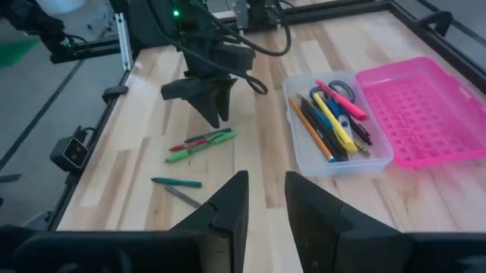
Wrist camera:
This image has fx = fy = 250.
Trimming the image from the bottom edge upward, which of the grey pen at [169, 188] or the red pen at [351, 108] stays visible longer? the red pen
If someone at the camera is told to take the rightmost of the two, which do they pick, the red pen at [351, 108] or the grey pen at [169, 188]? the red pen
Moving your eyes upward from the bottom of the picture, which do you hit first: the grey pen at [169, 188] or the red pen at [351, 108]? the grey pen
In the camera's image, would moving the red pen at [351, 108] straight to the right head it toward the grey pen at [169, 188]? no
